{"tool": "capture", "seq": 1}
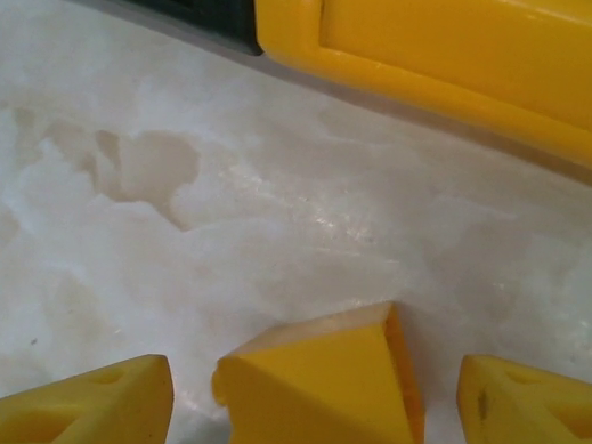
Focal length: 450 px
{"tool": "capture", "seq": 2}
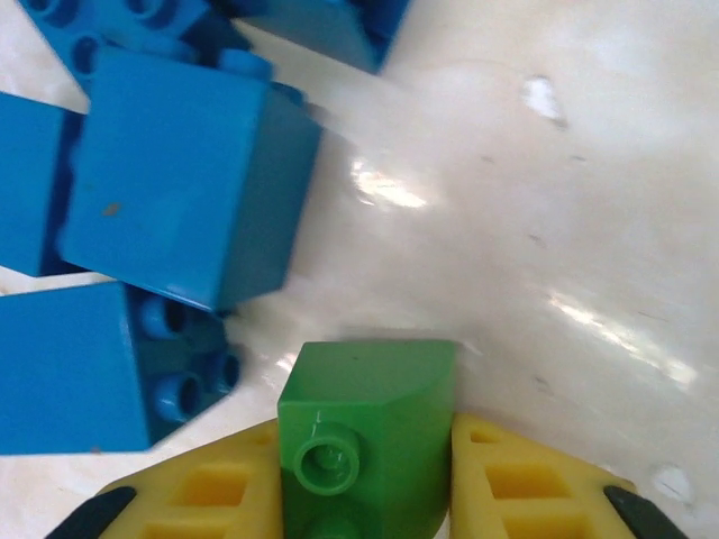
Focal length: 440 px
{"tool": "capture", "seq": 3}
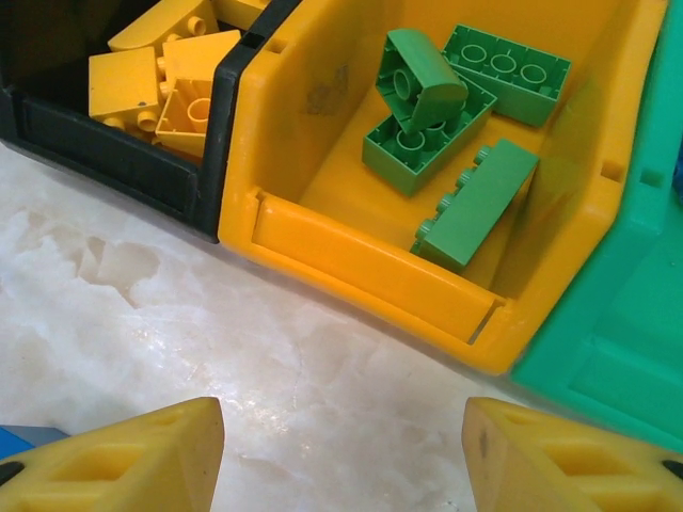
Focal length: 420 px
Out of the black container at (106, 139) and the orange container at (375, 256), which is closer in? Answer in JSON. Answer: {"result": "orange container"}
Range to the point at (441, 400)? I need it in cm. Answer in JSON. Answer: {"result_cm": 17.3}
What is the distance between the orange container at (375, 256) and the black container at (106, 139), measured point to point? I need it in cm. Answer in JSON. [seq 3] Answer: {"result_cm": 12.3}
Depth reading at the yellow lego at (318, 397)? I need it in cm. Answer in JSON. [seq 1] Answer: {"result_cm": 9.5}
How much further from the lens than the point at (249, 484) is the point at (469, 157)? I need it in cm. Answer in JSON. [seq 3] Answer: {"result_cm": 5.4}
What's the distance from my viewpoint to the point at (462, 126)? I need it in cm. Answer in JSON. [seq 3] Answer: {"result_cm": 20.7}
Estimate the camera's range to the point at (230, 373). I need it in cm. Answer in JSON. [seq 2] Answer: {"result_cm": 10.4}
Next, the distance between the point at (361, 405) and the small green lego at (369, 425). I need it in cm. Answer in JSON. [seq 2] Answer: {"result_cm": 0.3}
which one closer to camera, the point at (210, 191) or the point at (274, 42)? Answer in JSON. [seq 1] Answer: {"result": "point at (274, 42)"}
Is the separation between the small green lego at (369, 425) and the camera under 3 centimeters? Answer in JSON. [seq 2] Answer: {"result": false}
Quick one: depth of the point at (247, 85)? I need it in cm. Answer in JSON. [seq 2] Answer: {"result_cm": 6.9}
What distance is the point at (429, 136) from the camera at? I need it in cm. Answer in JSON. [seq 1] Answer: {"result_cm": 12.0}
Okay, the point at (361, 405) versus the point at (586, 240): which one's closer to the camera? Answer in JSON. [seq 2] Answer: {"result": "point at (361, 405)"}
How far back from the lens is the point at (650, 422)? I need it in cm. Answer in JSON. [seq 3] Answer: {"result_cm": 13.5}
